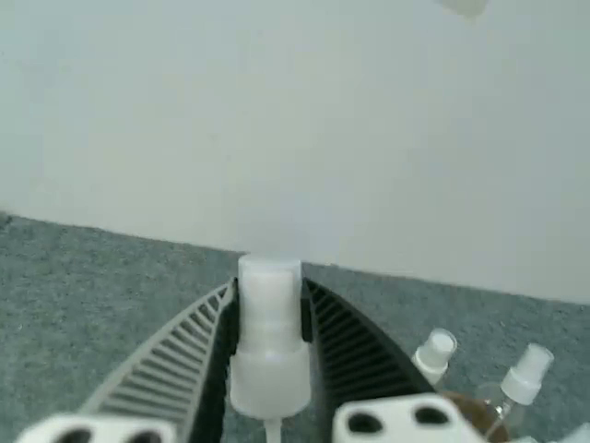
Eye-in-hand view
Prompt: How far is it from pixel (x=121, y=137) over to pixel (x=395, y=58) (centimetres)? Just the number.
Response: 30.7

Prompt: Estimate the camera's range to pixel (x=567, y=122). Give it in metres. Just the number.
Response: 0.505

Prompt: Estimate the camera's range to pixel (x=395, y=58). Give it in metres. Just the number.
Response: 0.441

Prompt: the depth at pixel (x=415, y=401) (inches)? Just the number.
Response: 3.0

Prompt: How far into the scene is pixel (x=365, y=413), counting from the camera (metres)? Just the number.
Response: 0.074

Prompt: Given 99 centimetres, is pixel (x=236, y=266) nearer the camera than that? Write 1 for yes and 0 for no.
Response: 1

